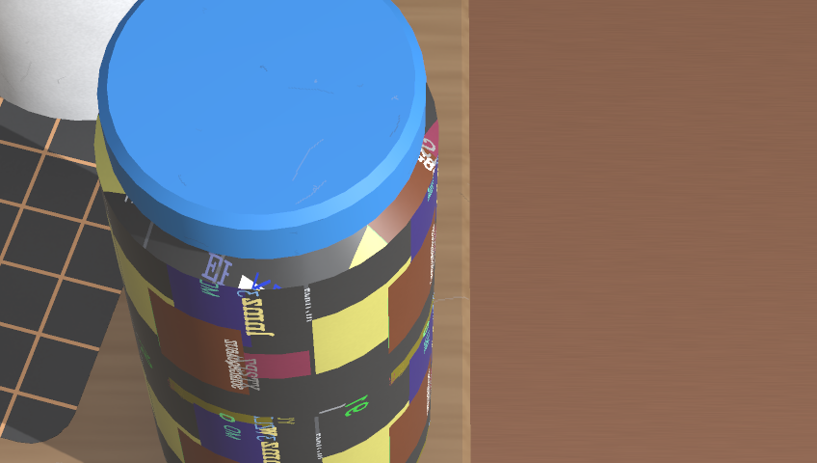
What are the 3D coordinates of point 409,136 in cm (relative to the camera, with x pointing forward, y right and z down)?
(41.3, 0.0, -1.7)

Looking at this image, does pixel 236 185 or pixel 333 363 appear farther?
pixel 333 363

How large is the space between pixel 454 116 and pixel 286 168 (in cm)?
18.8

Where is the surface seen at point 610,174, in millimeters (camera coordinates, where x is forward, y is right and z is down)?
(1452, 127, -36)

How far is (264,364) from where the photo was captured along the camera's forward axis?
17.64 inches

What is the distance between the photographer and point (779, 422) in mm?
1373

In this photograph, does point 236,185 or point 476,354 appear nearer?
point 236,185

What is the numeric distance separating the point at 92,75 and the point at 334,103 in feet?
0.56

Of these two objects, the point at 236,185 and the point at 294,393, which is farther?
the point at 294,393

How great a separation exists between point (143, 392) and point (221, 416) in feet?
0.28

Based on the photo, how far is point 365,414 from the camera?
483mm

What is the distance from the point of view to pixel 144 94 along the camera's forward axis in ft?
1.36

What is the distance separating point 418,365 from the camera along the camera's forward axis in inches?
19.34

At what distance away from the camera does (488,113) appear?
4.833 ft

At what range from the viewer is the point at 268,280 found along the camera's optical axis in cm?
41.9

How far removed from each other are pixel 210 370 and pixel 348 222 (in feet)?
0.20

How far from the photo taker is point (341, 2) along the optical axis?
0.42m

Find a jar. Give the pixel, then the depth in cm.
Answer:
[275,225], 40.5 cm
